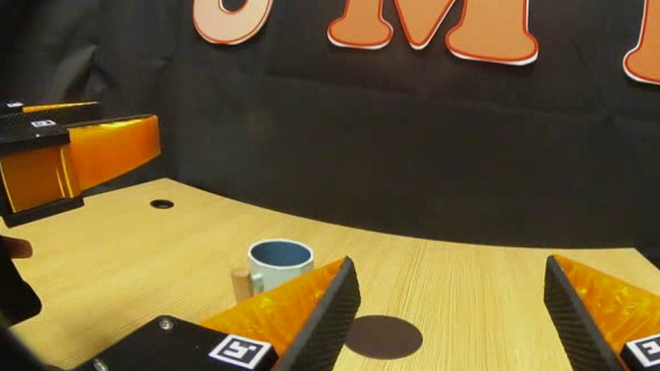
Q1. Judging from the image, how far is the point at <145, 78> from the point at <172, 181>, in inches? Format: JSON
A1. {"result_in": 12.0}

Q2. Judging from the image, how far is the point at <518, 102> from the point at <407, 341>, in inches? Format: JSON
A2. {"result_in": 16.9}

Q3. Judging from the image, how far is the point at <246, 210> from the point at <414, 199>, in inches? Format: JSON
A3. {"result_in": 13.6}

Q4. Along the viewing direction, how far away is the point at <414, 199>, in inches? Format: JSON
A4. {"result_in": 25.3}

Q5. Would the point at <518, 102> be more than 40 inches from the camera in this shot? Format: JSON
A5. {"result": false}

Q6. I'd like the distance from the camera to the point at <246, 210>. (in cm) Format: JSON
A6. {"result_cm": 74.9}

